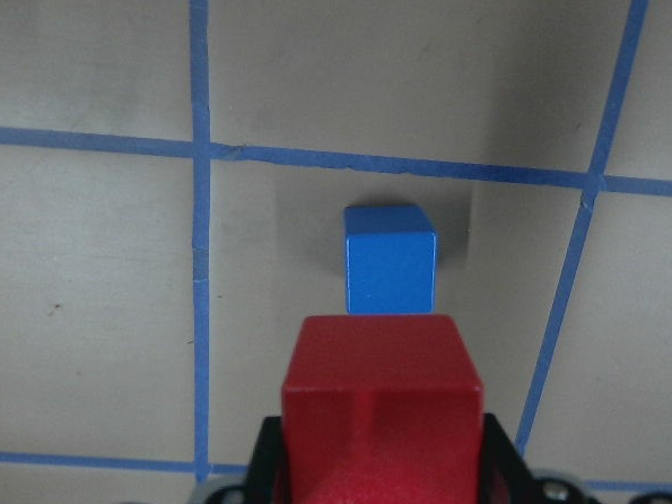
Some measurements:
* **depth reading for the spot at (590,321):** 14.0 inches
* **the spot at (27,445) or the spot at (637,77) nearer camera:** The spot at (637,77)
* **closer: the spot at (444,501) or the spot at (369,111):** The spot at (444,501)
